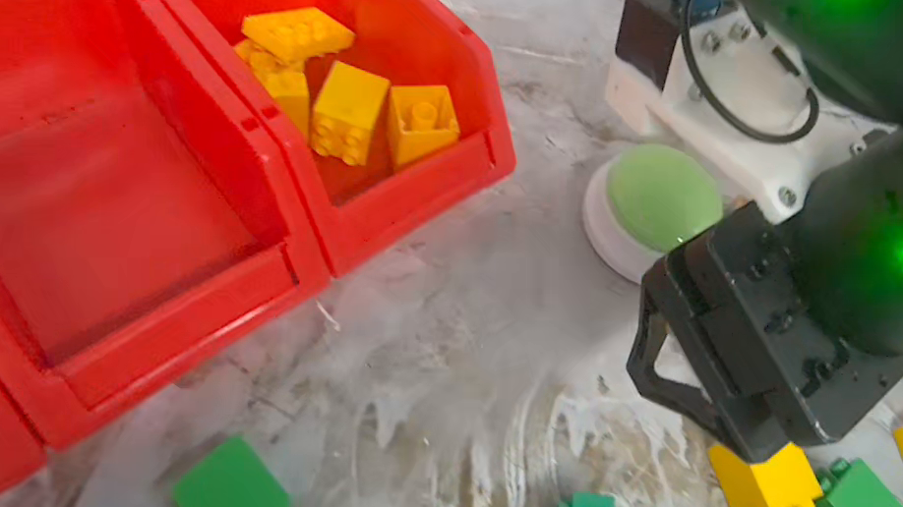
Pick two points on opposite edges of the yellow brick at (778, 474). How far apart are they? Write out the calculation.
Actual span ≈ 4.2 cm
Edges: (726, 495), (807, 463)
Span in the image = √((807 − 726)² + (495 − 463)²) = 87 px
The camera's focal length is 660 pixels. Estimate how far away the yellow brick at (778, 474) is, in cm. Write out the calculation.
Distance = focal length × actual span ÷ span in the image = 660 × 4.2 ÷ 87 = 31.9 cm
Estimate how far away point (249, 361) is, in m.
0.311
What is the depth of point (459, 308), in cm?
35.4
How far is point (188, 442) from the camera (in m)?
0.286
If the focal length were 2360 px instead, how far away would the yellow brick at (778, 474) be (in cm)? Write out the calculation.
Distance = focal length × actual span ÷ span in the image = 2360 × 4.2 ÷ 87 = 113.9 cm
